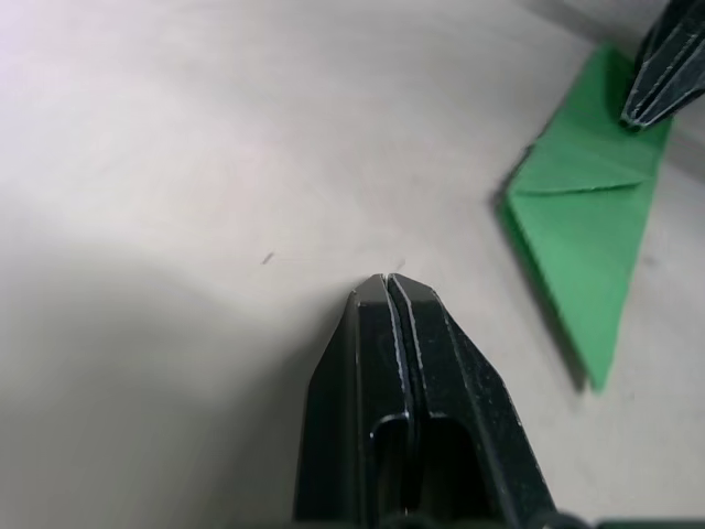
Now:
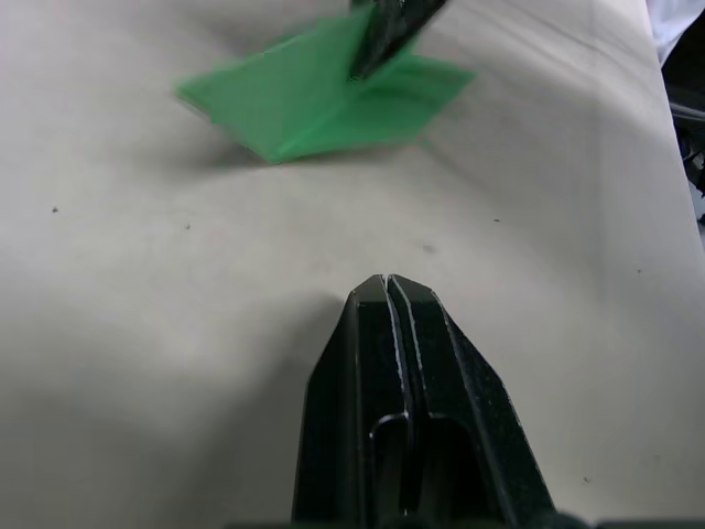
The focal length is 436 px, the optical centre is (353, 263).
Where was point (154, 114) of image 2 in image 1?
[337, 107]
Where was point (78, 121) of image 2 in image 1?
[261, 126]
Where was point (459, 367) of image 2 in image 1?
on the gripper
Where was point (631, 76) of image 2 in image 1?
out of view
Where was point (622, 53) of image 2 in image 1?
out of view
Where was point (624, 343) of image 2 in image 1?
out of view
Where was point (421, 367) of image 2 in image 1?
on the gripper
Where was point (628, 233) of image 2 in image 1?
out of view
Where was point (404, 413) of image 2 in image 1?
on the gripper
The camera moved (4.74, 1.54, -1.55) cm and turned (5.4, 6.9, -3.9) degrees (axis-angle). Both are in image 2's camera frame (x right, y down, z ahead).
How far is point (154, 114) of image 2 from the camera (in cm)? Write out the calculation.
In image 1: (337, 107)
Lens distortion: small
Corrected for the turn = (337, 107) rotated by (-5.4, -6.9, 3.9) degrees = (294, 148)
Parallax in x = 294 − 154 = 140 px
Pixels from centre = 294 − 353 = -59 px
Depth = (focal length × move right − pixels from centre × move ahead) / parallax = (436 × 4.74 − (-59) × (-1.55)) / 140 = (2066.64 − 91.45) / 140 = 1975.19 / 140 = 14.1 cm
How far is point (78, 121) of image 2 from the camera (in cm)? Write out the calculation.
In image 1: (261, 126)
Lens distortion: small
Corrected for the turn = (261, 126) rotated by (-5.4, -6.9, 3.9) degrees = (216, 159)
Parallax in x = 216 − 78 = 138 px
Pixels from centre = 216 − 353 = -137 px
Depth = (focal length × move right − pixels from centre × move ahead) / parallax = (436 × 4.74 − (-137) × (-1.55)) / 138 = (2066.64 − 212.35) / 138 = 1854.29 / 138 = 13.4 cm
